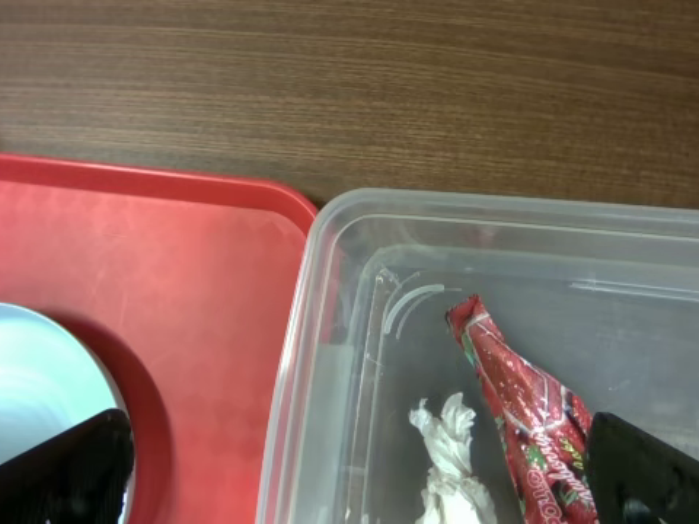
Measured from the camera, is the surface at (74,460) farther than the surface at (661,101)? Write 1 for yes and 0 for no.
0

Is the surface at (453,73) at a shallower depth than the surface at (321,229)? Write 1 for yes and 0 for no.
0

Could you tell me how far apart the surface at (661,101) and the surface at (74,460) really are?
29.5 centimeters or so.

